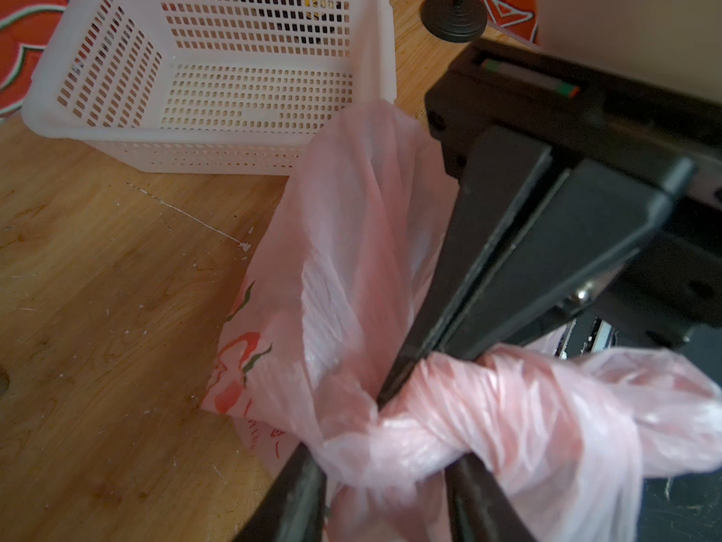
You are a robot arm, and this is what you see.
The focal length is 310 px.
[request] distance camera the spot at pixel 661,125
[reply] 7 cm
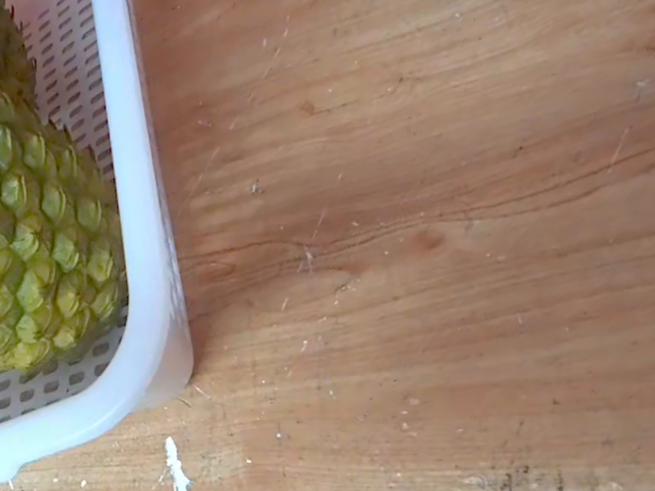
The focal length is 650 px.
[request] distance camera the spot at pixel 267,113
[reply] 33 cm
